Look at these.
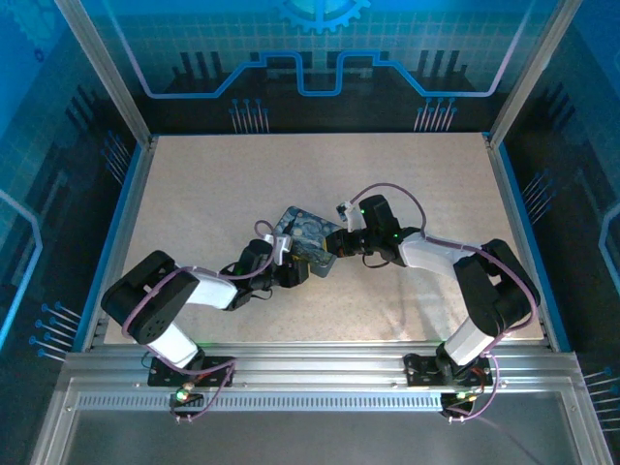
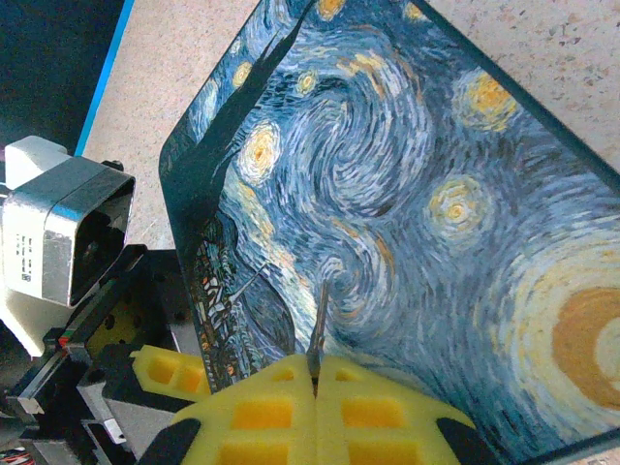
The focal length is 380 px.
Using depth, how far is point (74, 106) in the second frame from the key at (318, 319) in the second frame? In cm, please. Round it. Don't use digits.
Sixty-four centimetres.
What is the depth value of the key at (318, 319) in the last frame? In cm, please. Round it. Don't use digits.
Ten centimetres.
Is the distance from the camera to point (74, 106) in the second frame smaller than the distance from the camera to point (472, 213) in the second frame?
No.
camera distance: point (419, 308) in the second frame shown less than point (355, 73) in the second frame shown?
Yes.
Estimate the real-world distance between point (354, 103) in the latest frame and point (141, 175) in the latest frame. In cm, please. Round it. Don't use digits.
Thirty-three centimetres.
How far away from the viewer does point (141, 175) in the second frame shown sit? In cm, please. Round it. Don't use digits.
Thirty-eight centimetres.
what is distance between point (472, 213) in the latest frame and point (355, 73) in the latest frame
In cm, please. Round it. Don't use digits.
Five centimetres.
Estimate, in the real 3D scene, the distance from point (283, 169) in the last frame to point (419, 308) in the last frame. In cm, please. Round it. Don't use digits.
Six centimetres.
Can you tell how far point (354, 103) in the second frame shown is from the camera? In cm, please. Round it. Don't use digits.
Ten centimetres.
